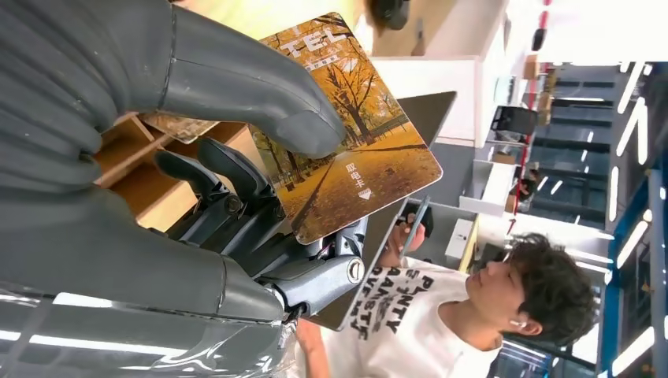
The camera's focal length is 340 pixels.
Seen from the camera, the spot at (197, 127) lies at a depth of 217 mm.
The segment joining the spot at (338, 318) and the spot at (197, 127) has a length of 157 mm.
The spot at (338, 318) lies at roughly 231 mm from the camera.
